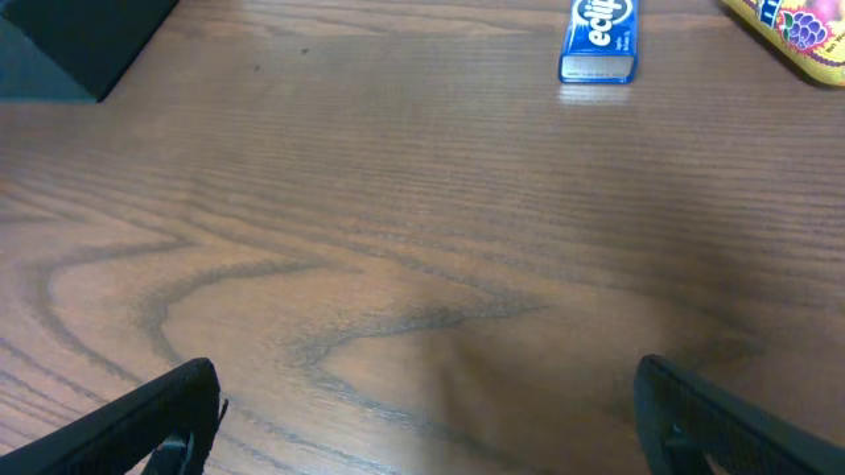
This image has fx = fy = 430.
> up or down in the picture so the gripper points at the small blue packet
up
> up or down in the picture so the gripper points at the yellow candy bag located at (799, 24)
up
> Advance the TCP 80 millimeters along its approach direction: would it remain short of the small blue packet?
yep
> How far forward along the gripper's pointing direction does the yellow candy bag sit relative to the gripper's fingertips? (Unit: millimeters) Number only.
154
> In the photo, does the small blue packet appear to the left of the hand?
nope
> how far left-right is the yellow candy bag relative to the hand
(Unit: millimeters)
179 right
